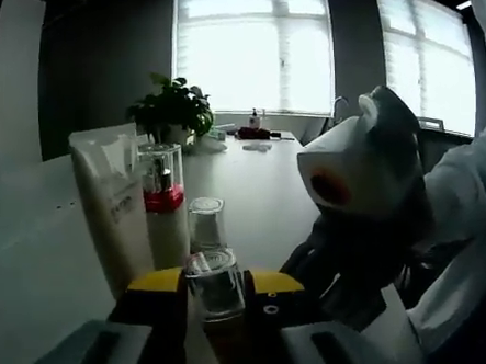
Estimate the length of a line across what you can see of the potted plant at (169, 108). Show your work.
True size ≈ 31.4 cm
Edge pixels: (148, 94), (205, 133)
Size in the image = √((205 - 148)² + (133 - 94)²) = 69 px
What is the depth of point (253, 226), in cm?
38.0
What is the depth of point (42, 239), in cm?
29.4
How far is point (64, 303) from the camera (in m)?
0.181
